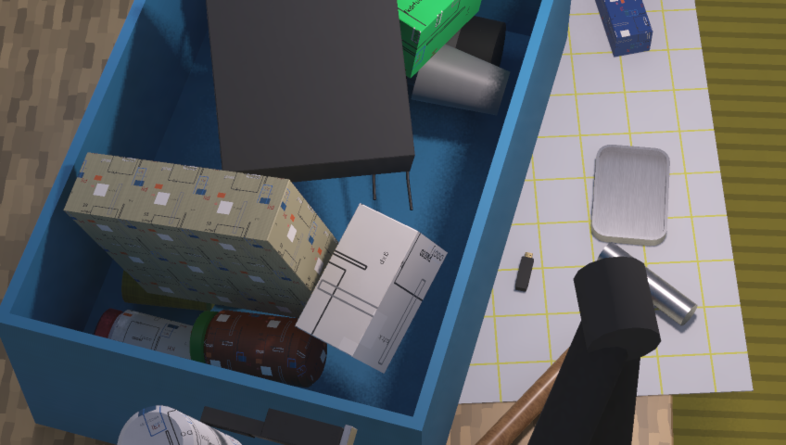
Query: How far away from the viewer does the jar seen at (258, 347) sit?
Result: Approx. 6.0 feet
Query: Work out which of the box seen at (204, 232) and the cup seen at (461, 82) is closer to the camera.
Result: The box
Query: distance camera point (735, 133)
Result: Approx. 10.6 feet
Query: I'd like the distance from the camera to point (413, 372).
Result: Approx. 6.5 feet
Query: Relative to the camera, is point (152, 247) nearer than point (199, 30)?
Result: Yep
